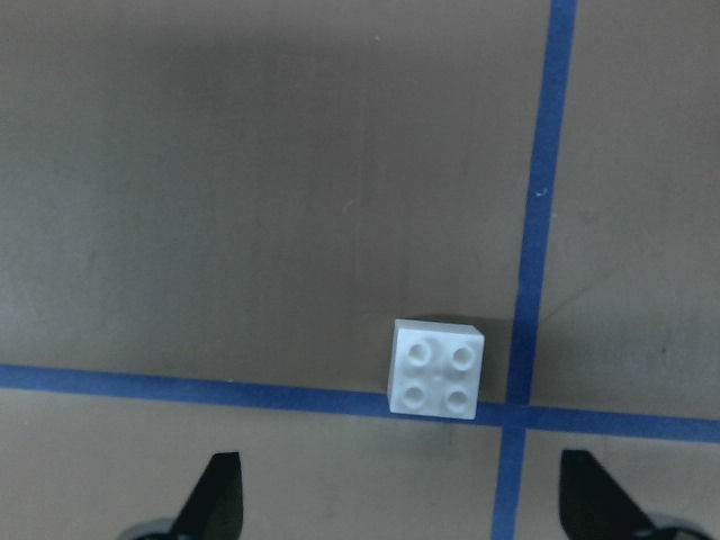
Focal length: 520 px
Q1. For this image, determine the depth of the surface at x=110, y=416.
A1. 0.21 metres

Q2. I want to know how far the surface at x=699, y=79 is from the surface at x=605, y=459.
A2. 0.16 metres

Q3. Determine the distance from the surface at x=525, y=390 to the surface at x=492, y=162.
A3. 0.09 metres

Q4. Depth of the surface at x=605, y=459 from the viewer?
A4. 0.21 metres

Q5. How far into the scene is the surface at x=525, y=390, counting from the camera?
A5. 0.21 metres

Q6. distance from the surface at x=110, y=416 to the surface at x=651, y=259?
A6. 0.23 metres

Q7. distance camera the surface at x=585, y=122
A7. 0.20 metres

